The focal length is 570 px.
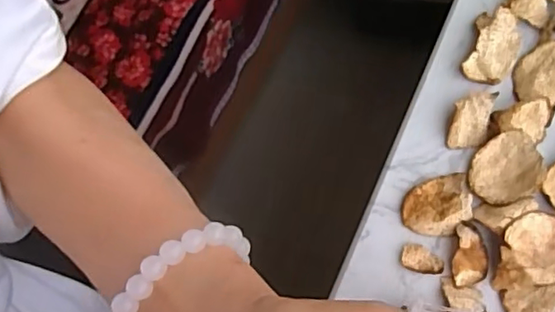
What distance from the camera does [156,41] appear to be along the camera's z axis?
33.50 inches

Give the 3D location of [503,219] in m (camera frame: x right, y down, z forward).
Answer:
(0.129, 0.036, 0.306)

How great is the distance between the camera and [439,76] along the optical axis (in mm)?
370

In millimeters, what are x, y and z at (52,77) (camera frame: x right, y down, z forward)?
(-109, -38, 311)

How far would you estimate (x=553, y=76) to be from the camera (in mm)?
346

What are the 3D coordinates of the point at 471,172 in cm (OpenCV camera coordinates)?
(11.9, 1.0, 33.5)

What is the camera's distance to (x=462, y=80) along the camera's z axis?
1.202 feet

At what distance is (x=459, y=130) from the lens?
345mm

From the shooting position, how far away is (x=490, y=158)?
33.6cm

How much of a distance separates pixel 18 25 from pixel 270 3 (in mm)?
761

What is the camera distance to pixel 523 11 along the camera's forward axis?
37.2 cm

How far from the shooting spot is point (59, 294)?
1.295 ft

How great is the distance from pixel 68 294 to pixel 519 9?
1.170ft

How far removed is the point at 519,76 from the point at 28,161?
287 mm

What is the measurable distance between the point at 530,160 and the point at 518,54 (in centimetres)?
8.2

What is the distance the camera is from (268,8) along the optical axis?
102.0 centimetres
